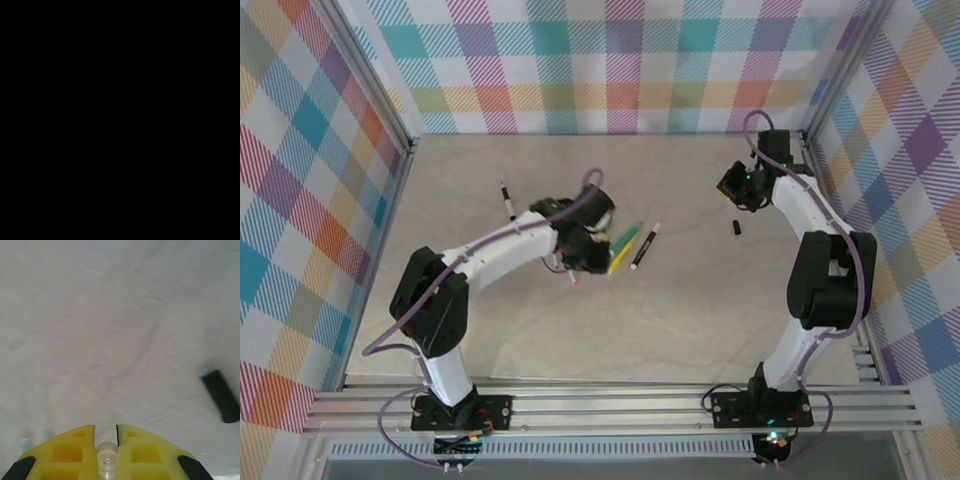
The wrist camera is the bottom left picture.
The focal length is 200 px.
what length is the black cap at 223,396
[cm]
approx. 3.9 centimetres
How wide must the gripper open to fit around the black cap at 223,396, in cm?
approx. 1.4 centimetres
How far off is the black cap at 223,396 from whoever took this picture, in cm?
approx. 14.3 centimetres
